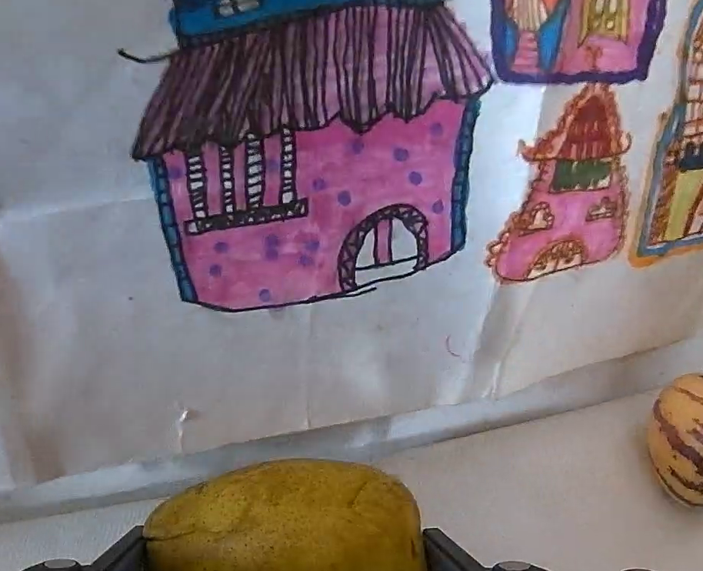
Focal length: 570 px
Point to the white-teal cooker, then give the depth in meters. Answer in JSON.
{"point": null, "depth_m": null}
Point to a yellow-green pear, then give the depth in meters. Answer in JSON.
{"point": [290, 556], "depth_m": 0.103}
